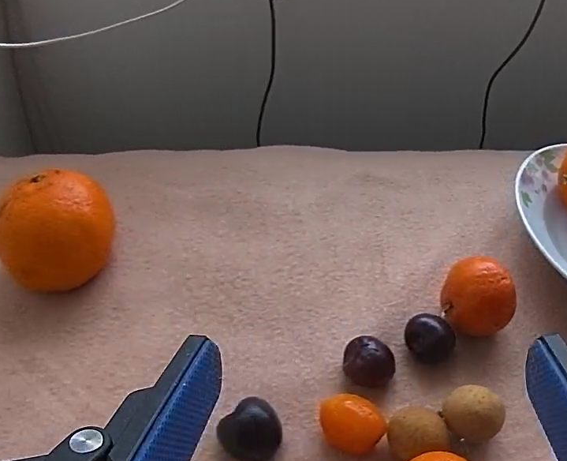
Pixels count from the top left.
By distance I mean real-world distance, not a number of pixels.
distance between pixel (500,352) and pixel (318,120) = 12.8 inches
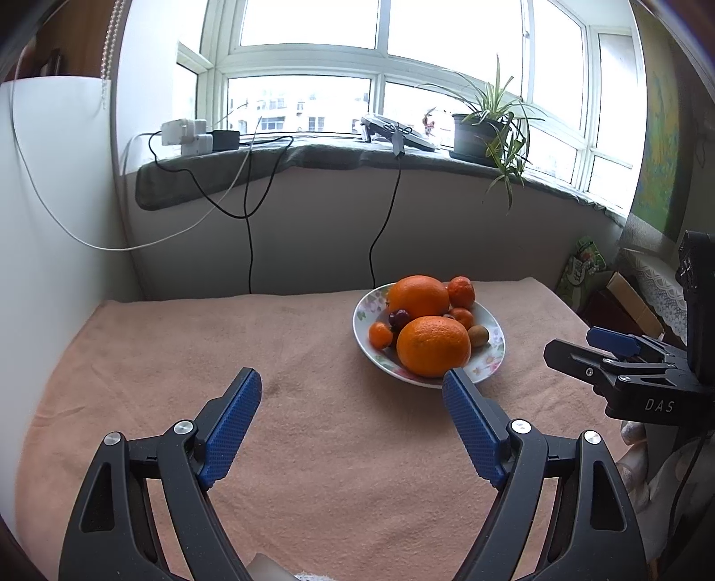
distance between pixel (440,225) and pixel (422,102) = 37.1 inches
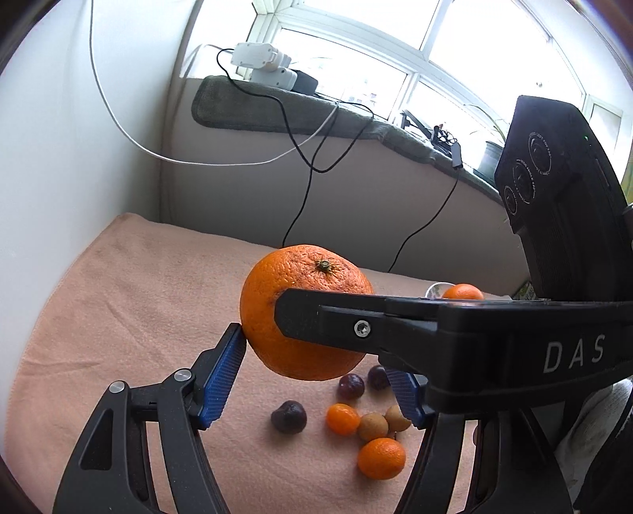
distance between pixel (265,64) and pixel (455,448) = 17.9 inches
